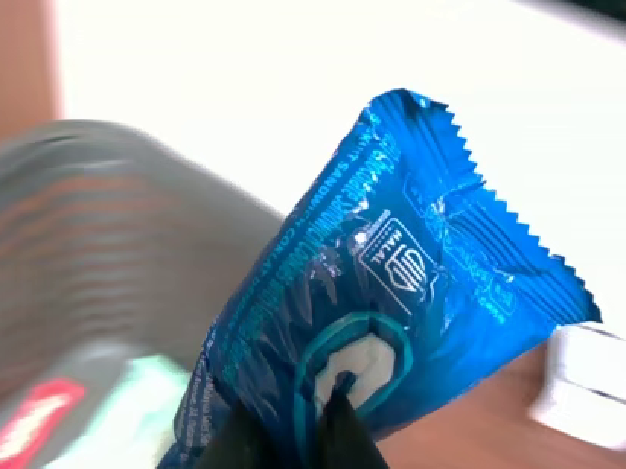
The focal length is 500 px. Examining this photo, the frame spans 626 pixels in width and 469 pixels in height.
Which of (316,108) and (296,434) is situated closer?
(296,434)

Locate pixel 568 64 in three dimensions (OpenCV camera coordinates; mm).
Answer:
(246, -164, 496)

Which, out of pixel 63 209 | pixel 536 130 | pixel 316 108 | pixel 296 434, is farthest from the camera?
pixel 316 108

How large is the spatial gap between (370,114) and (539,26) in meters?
0.482

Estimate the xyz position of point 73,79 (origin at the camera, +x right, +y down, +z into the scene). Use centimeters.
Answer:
(-33.9, -21.9, 68.1)

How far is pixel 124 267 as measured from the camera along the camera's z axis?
450 millimetres

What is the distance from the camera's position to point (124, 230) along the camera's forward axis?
1.375 ft

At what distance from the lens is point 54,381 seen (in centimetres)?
45.7

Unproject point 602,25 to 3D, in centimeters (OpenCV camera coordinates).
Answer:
(27.4, -19.8, 48.8)

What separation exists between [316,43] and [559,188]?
0.319 meters

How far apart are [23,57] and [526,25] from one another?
1.845ft

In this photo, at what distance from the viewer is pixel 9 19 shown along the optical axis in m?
0.543

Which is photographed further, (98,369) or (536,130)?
(536,130)

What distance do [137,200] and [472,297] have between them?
0.352 metres

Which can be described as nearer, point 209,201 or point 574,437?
point 209,201

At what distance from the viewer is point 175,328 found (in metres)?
0.477

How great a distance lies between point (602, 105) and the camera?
20.06 inches

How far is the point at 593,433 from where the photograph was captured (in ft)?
1.964

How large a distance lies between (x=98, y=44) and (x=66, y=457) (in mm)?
500

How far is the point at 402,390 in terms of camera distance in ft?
0.292

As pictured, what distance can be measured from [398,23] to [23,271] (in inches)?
16.73

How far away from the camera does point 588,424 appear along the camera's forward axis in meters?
0.591

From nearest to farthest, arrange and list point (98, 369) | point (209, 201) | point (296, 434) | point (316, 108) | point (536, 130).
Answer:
1. point (296, 434)
2. point (209, 201)
3. point (98, 369)
4. point (536, 130)
5. point (316, 108)
